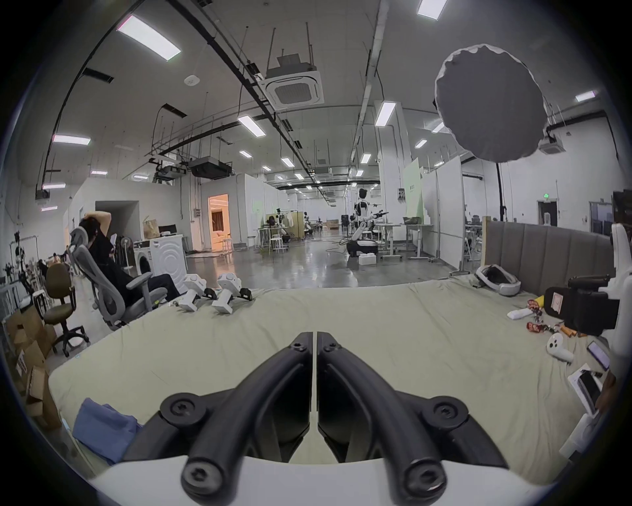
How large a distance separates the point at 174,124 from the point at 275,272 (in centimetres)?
582.7

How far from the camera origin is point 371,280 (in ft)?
8.594

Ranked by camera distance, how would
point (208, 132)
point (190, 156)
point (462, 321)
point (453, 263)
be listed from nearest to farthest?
point (462, 321), point (453, 263), point (208, 132), point (190, 156)

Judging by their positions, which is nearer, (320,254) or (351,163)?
(320,254)

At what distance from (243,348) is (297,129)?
25.065 feet

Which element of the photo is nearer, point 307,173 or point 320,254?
point 320,254

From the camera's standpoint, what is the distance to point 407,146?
5.136 m

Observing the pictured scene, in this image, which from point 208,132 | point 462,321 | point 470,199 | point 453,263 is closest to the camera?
point 462,321

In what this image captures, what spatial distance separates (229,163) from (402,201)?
6599 millimetres

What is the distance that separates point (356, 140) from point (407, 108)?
236.5 cm

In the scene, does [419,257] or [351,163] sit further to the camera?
[351,163]

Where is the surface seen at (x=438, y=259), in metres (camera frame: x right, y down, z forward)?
(2.416, 0.107, 3.183)

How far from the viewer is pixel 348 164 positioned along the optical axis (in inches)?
285.96

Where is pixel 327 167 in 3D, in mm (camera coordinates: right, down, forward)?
(497, -3687, 7397)

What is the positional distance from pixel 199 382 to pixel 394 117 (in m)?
7.547

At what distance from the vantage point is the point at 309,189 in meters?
7.154

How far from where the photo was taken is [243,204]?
262.91 inches

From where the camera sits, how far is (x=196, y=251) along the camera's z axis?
6.308 meters

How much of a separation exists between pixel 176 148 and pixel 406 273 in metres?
7.026

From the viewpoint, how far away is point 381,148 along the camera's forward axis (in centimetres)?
538.4

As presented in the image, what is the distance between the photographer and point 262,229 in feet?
21.378

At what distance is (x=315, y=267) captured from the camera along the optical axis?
3.669 meters

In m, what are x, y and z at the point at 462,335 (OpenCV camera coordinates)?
(0.474, 0.262, 0.444)
